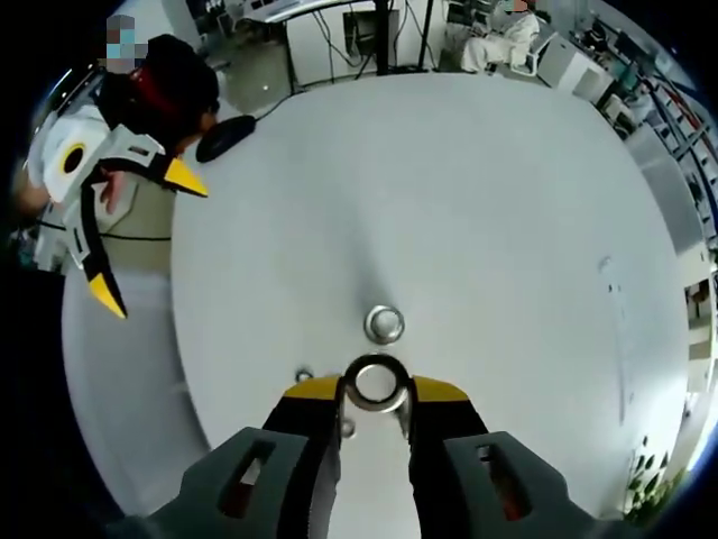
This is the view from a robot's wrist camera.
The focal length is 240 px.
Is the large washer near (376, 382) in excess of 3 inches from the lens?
Yes.
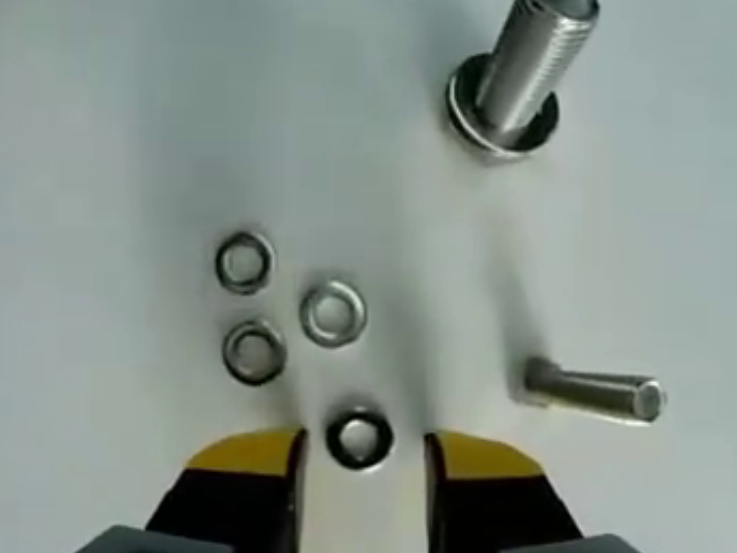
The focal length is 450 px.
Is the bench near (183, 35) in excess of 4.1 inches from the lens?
Yes.
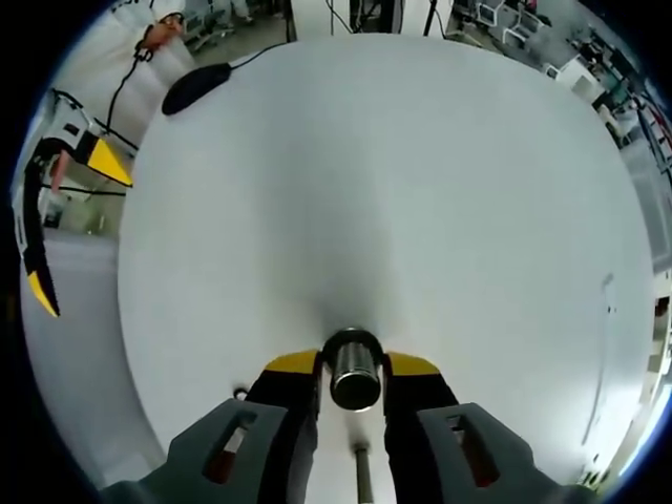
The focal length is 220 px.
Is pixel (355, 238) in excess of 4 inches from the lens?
Yes.
